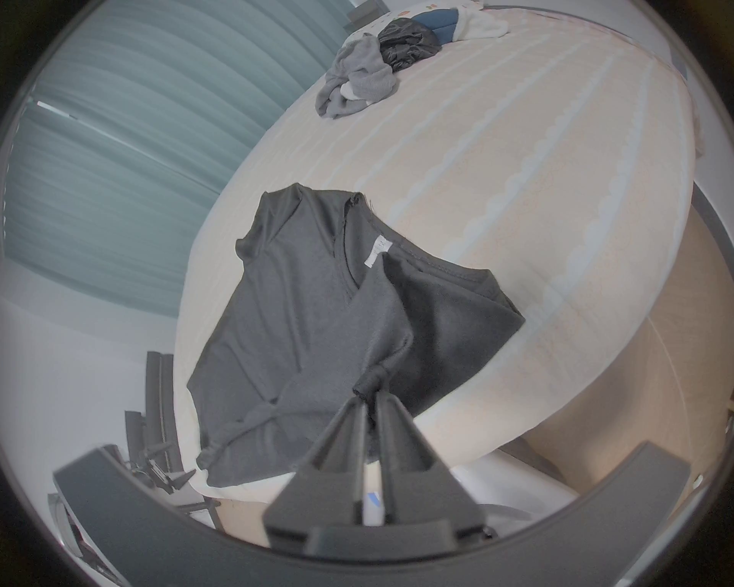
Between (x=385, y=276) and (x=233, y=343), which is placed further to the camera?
(x=233, y=343)

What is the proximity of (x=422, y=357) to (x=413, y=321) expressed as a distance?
0.027 meters

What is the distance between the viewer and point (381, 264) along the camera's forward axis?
0.160 meters

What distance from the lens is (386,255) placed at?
0.568 ft

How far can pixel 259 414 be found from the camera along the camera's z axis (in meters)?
0.212

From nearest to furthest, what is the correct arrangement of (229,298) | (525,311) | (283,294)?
(525,311), (283,294), (229,298)

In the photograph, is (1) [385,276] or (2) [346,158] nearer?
(1) [385,276]

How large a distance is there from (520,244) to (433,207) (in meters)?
0.084

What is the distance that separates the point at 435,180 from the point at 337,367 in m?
0.198

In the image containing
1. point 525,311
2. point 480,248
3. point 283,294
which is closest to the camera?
point 525,311

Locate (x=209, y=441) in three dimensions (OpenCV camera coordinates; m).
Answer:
(-0.326, 0.305, 0.279)

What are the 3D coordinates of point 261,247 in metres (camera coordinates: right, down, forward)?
(-0.191, -0.085, 0.327)

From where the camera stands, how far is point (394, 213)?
19.4 cm

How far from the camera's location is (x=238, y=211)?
539 mm

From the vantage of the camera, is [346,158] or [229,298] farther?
[229,298]

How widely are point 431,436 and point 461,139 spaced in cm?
28.4

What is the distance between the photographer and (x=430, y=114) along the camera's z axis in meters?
0.206

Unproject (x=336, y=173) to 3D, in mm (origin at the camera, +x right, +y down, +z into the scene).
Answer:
(-46, -183, 271)

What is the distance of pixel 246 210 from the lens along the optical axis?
480 millimetres

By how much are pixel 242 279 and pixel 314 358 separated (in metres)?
0.261

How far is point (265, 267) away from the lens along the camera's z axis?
297mm

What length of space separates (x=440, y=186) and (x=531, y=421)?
20.9cm

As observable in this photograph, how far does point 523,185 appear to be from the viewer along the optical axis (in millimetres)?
128
